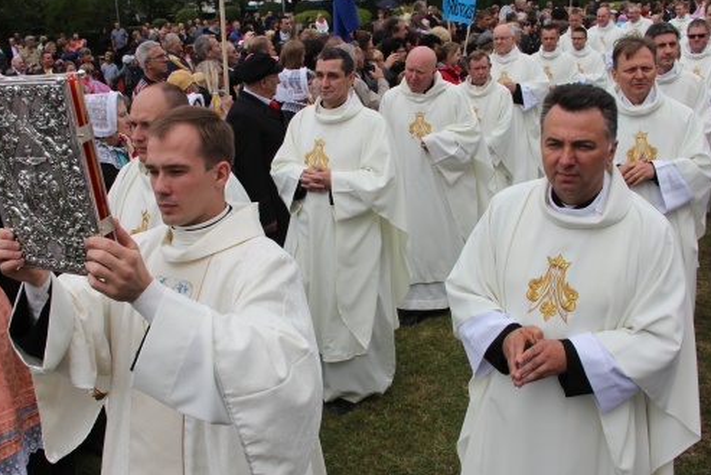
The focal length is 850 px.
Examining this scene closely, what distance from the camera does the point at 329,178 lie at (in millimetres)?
5739

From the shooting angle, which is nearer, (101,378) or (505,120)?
(101,378)

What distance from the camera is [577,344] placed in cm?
302

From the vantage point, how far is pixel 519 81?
11.1 meters

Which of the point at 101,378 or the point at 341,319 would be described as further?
the point at 341,319

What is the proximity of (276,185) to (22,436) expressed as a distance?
263 cm

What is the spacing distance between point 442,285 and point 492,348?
459 cm

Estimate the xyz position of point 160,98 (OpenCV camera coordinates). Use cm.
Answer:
(-94, -67, 409)

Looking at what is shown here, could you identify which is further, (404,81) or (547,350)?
(404,81)

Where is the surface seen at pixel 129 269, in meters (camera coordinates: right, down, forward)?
(-0.56, 0.08, 2.10)

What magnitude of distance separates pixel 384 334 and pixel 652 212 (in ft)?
10.4

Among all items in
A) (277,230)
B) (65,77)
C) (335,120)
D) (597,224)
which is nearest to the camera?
(65,77)

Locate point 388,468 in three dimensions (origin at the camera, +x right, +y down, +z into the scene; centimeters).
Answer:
(20, 138, 504)

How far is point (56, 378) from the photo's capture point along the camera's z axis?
2.79m

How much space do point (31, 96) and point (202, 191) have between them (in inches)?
24.1

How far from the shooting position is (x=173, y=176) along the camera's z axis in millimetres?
2545

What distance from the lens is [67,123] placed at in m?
2.13

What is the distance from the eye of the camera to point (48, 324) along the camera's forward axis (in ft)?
8.09

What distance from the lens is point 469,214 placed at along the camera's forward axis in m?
7.68

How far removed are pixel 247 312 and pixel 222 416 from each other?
1.08 ft

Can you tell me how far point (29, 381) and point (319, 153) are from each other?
2474mm

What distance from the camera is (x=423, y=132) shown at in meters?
7.45

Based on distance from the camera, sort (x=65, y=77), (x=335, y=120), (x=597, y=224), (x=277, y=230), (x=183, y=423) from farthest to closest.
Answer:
(x=277, y=230) > (x=335, y=120) > (x=597, y=224) > (x=183, y=423) > (x=65, y=77)
